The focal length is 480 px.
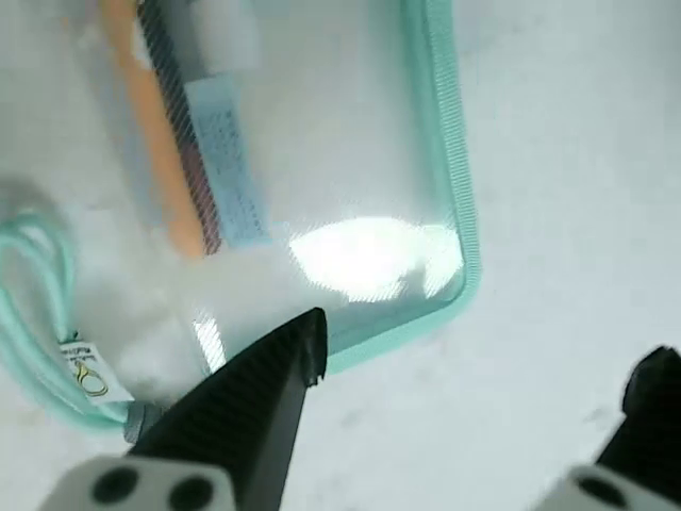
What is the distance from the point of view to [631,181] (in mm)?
248

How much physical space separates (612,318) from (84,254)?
26.9 centimetres

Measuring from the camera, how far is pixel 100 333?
0.621 feet

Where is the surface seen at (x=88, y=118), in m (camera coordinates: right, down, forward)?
(-0.091, -0.048, 0.168)

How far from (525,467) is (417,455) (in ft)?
0.25

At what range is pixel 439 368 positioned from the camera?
24.8 cm

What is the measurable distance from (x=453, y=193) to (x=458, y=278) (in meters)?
0.04

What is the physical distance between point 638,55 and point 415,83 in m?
0.11

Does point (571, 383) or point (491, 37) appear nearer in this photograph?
point (491, 37)

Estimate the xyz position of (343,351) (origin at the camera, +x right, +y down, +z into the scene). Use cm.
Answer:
(-0.4, 4.5, 22.6)

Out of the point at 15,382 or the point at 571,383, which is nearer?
the point at 15,382

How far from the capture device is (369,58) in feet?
0.62

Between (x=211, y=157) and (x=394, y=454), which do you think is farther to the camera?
(x=394, y=454)

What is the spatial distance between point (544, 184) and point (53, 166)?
208mm

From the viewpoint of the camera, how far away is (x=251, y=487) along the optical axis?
0.251 ft

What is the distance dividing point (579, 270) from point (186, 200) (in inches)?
7.90

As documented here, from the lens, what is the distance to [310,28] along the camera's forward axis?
0.18 metres

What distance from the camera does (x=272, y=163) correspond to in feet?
0.63

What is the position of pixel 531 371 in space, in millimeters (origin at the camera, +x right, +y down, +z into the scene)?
(101, 64, 268)

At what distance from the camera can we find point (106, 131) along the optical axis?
0.17 m

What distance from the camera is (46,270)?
17.7 cm
